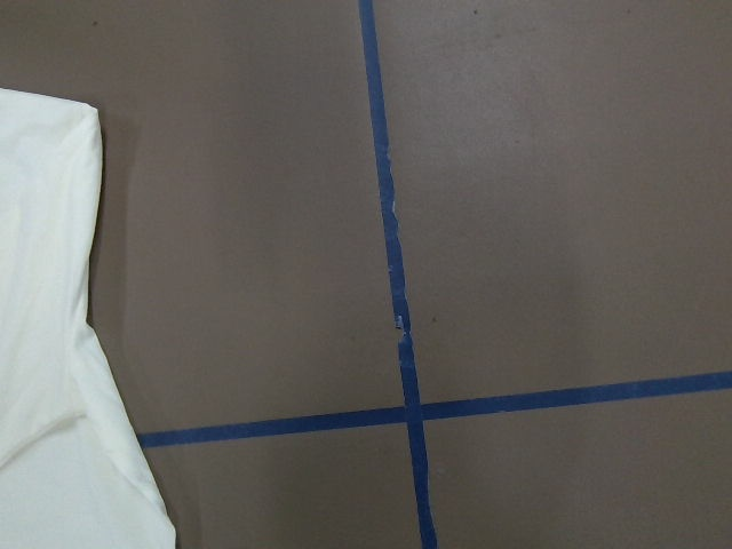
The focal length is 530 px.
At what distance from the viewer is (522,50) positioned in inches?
14.07

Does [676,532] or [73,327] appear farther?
[73,327]

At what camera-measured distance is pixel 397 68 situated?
1.216 feet

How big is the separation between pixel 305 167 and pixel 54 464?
0.27m

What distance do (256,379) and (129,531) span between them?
5.20 inches

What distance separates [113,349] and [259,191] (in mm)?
153

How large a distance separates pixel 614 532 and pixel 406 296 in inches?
7.33

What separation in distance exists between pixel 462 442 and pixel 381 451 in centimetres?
5.2

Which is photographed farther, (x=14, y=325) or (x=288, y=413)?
(x=14, y=325)

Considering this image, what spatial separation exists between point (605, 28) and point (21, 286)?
0.46 meters

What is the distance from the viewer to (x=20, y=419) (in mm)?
379

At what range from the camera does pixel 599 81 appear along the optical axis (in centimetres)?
34.6

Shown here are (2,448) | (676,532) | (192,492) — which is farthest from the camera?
(2,448)

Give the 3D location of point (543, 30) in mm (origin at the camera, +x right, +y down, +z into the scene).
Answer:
(119, -164, 357)

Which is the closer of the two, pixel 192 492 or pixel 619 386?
pixel 619 386

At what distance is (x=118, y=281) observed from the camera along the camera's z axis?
1.264 feet

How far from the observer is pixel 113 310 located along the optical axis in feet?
1.25

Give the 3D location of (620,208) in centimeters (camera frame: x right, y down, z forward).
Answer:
(16.0, -4.0, 33.4)

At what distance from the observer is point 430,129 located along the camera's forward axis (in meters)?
0.36

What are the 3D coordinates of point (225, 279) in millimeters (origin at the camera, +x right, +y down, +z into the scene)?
(-99, 5, 371)

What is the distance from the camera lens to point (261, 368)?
14.07 inches

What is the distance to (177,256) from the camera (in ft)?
1.25

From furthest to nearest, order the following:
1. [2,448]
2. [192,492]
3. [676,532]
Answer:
1. [2,448]
2. [192,492]
3. [676,532]
